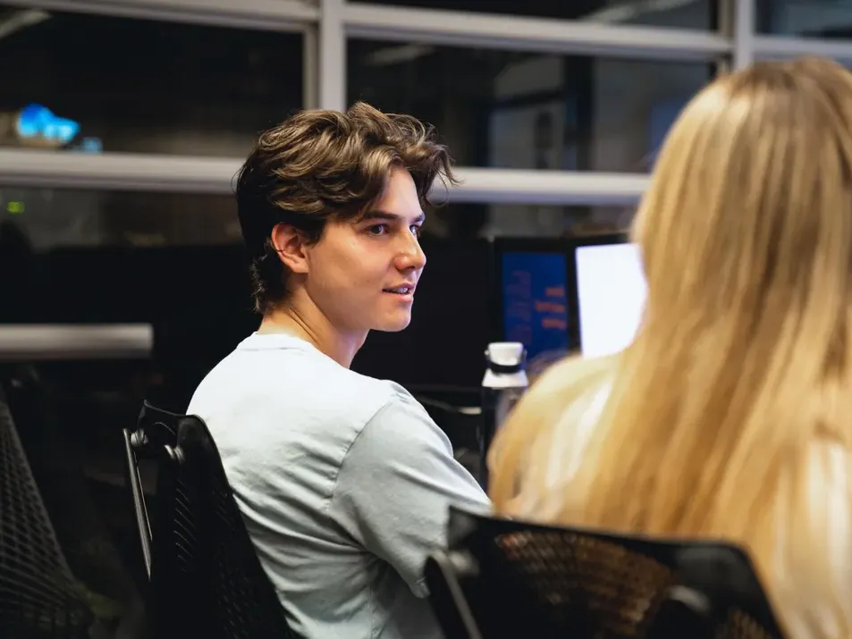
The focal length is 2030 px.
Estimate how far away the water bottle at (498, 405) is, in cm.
252.5
